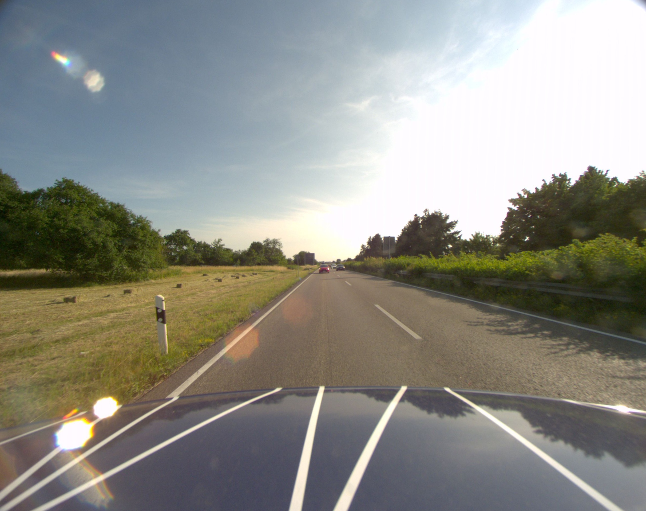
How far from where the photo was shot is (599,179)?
2441 cm

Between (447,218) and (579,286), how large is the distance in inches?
2411

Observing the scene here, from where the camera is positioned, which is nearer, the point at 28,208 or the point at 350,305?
the point at 350,305

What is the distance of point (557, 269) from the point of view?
698 cm

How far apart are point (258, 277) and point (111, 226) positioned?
1760cm

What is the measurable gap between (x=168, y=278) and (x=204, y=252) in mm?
42237

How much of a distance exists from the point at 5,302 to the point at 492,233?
2079 inches

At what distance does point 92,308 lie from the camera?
11286 millimetres

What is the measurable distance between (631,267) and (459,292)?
240 inches

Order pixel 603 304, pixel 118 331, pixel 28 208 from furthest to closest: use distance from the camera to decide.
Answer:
pixel 28 208
pixel 118 331
pixel 603 304

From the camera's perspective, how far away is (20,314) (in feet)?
32.4

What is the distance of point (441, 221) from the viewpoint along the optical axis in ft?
201

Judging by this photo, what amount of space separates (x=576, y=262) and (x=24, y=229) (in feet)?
113

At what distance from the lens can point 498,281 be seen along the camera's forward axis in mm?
9159

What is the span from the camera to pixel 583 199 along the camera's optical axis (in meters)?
23.9

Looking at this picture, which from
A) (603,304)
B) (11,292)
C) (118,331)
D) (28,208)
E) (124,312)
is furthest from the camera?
(28,208)

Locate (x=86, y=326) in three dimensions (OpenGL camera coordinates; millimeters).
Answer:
(-7968, -2403, -8074)

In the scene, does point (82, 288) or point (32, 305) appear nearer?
point (32, 305)

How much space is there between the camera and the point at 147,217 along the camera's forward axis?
1086 inches

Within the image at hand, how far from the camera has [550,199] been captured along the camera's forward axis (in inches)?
1041

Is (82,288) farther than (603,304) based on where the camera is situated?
Yes

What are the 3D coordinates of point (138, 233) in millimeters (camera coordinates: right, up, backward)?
(-19369, 2268, -25585)

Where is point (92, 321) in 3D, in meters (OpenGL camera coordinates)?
(-8.82, -2.54, -9.19)
